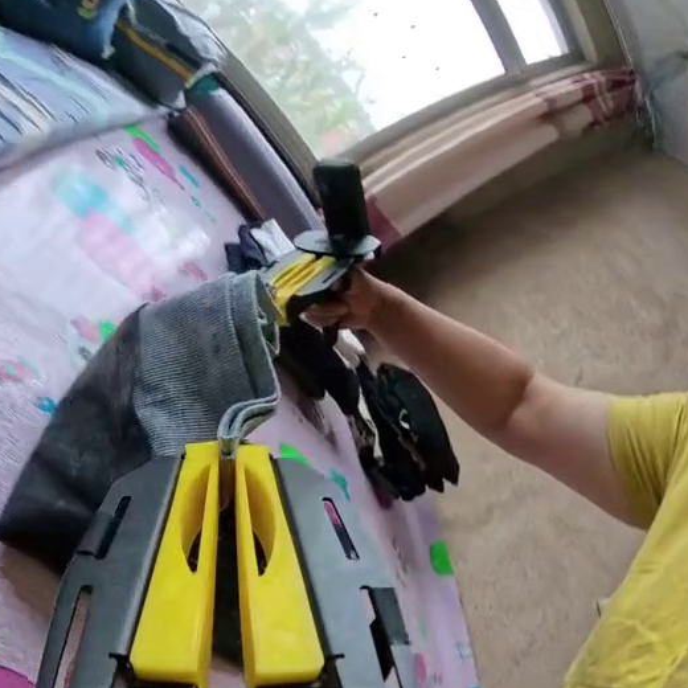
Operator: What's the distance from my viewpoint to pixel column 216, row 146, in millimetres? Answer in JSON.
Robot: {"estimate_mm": 1285}
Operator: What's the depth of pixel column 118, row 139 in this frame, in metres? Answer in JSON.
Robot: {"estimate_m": 0.738}
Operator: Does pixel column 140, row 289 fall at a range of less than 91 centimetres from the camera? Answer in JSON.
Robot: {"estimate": true}
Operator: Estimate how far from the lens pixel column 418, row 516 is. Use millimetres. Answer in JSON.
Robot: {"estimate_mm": 1382}
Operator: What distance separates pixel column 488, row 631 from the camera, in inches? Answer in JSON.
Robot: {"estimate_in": 40.6}
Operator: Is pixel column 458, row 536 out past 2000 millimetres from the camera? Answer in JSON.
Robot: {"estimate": false}
